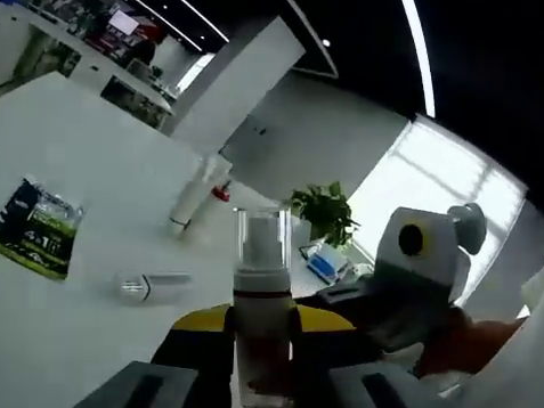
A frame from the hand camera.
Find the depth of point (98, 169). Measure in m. Roughly 0.407 meters from the viewpoint.
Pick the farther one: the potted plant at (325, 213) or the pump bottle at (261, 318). The potted plant, by depth.
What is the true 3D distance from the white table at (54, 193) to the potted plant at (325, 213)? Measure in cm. About 110.2 centimeters, straight-line.
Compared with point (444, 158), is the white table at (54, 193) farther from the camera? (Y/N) N
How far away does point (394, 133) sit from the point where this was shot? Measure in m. Roughly 2.524 meters from the viewpoint.
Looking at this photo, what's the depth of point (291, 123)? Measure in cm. About 327.7 centimeters from the camera.
